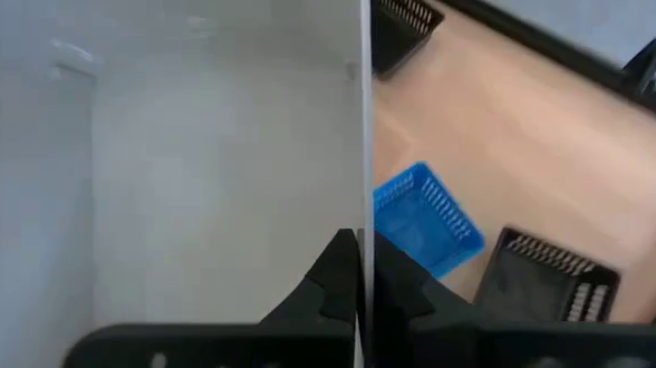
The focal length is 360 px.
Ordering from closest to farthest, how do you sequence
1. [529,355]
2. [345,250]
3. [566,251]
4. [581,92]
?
[529,355] < [345,250] < [566,251] < [581,92]

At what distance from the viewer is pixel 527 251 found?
407 millimetres

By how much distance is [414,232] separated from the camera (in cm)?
44.0

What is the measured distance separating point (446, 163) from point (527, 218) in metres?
0.113

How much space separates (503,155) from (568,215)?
0.329 feet

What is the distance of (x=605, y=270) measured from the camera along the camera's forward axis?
37.5cm

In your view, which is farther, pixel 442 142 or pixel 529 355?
pixel 442 142

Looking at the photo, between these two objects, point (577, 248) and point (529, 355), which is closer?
point (529, 355)

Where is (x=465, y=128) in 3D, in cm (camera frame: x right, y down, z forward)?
(17.8, -7.1, 46.6)

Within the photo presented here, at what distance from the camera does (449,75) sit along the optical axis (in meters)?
0.487

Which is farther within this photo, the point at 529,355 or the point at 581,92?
the point at 581,92

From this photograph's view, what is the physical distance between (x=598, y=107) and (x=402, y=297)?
51.5 centimetres

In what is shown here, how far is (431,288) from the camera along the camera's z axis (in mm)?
68

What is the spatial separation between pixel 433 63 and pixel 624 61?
233 millimetres

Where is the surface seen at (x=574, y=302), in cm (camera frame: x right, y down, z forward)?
(26.4, 12.8, 38.7)

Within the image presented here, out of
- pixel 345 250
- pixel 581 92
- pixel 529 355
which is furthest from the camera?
pixel 581 92

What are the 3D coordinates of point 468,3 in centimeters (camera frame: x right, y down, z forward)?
(19.3, -24.8, 49.4)

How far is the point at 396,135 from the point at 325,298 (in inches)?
16.99

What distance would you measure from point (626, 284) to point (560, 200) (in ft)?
0.364

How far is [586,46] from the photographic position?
459mm

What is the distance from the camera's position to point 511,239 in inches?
15.95

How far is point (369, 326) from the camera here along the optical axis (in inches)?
3.19

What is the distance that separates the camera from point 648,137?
16.95 inches
